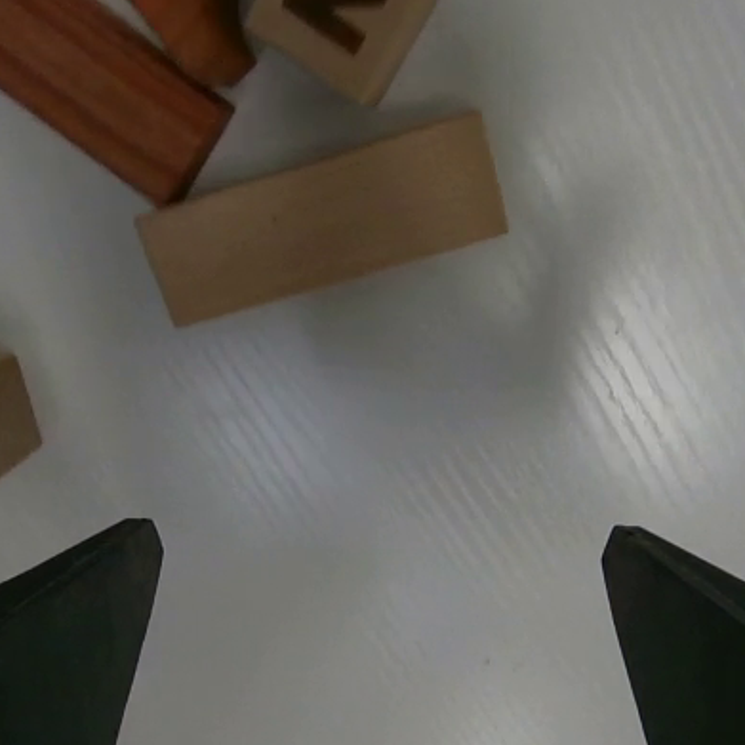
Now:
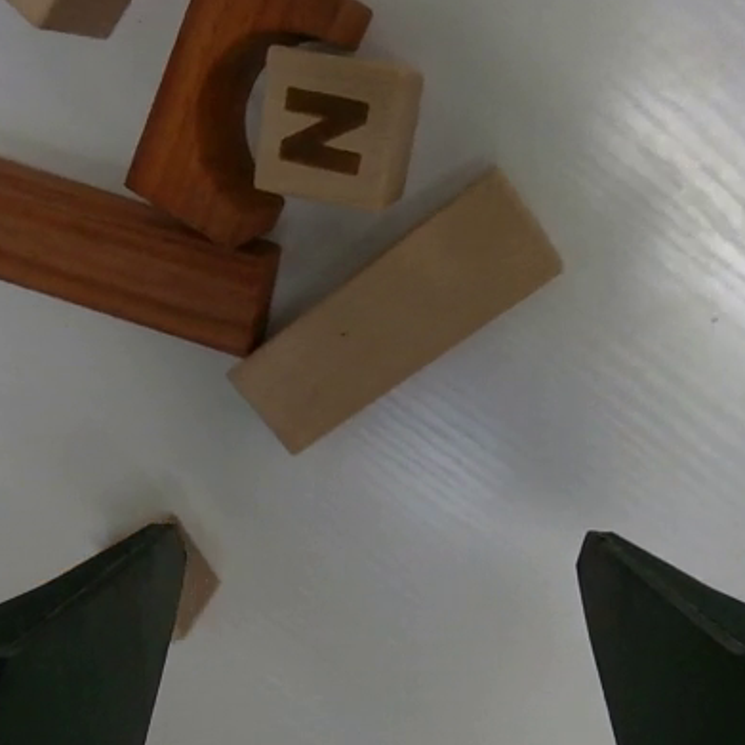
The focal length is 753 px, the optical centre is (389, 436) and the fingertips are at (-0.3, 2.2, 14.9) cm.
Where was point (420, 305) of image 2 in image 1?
[363, 216]
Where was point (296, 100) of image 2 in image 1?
out of view
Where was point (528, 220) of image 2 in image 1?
[492, 173]
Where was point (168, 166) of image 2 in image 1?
out of view
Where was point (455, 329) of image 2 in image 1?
[389, 252]
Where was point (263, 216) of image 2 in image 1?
[237, 63]
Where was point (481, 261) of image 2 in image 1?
[436, 194]
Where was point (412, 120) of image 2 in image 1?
[418, 28]
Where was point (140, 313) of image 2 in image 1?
[61, 119]
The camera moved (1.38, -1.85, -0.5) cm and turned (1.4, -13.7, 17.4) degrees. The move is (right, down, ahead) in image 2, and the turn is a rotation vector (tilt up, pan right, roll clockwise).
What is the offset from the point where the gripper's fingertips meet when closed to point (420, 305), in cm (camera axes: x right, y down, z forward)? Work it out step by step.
Same point in image 1: (363, 216)
Lens distortion: small
Without the rotation = (363, 216) rotated by (-1.4, 13.7, -17.4) degrees = (479, 224)
Shift in y = 224 - 305 = -81 px
Pixels from centre = 224 - 436 = -212 px
Depth = (focal length * move down - pixels from centre * move ahead) / shift = (753 * (-1.85) - (-212) * (-0.5)) / (-81) = (-1393.05 - 106) / (-81) = -1499.05 / (-81) = 18.5 cm
Right of the camera = (x - centre x) * depth / focal length = (420 - 389) * 18.5 / 753 = 0.8 cm
Down from the camera = (y - centre y) * depth / focal length = (305 - 436) * 18.5 / 753 = -3.2 cm
Offset = (right, down, depth) - fingertips = (0.8, -3.2, 18.5) - (-0.3, 2.2, 14.9) = (1.1, -5.4, 3.6) cm
Would closing now pinch that exact spot? no
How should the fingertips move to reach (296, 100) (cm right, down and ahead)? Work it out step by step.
Same point in image 1: out of view, so can't triangulate
Estimated depth: about 15.8 cm
Right of the camera = (x - centre x) * depth / focal length = (296 - 389) * 15.8 / 753 = -2.0 cm
Down from the camera = (y - centre y) * depth / focal length = (100 - 436) * 15.8 / 753 = -7.1 cm
Offset = (right, down, depth) - fingertips = (-2.0, -7.1, 15.8) - (-0.3, 2.2, 14.9) = (-1.7, -9.3, 0.9) cm
Would closing now pinch that exact spot? no
